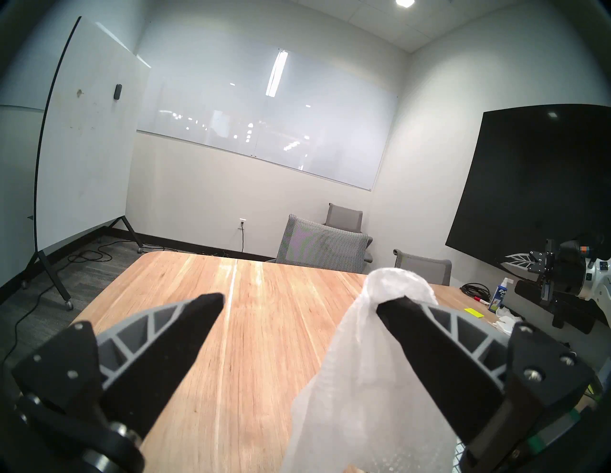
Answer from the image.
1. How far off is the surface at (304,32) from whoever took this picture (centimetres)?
~228.1 cm
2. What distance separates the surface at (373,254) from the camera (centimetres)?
~265.9 cm
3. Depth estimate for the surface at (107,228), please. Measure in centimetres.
~234.3 cm
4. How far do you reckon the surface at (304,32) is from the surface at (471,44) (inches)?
~67.8 in
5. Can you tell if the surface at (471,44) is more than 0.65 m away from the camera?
yes
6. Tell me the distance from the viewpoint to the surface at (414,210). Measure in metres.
~2.126 m
